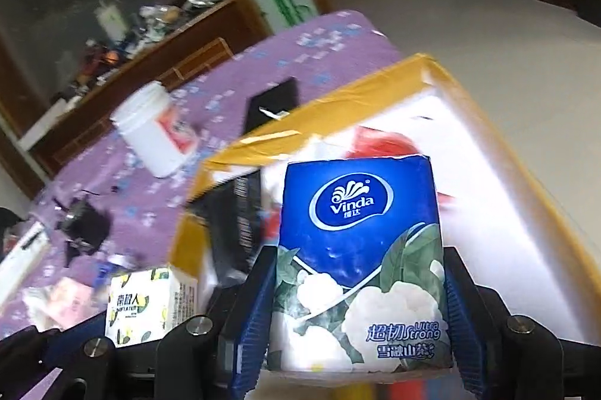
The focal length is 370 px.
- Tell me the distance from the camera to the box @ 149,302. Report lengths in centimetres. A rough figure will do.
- About 13 centimetres.
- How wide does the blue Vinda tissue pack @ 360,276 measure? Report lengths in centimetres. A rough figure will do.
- 5 centimetres
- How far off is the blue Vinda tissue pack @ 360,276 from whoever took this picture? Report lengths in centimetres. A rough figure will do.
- About 10 centimetres.
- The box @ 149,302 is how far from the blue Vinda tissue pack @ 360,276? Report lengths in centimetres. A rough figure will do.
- I'd say 10 centimetres.
